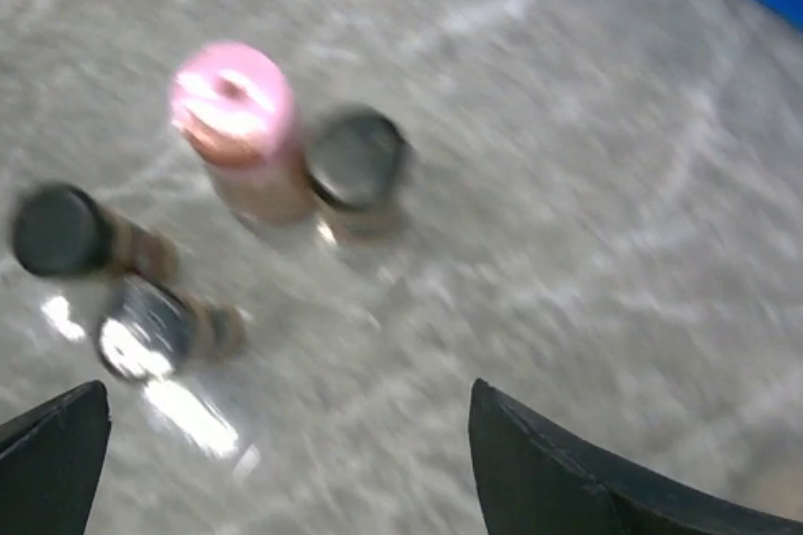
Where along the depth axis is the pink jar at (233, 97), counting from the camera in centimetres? approx. 25.4 cm
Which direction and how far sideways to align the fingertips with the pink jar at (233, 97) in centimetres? 2.5 cm to the left
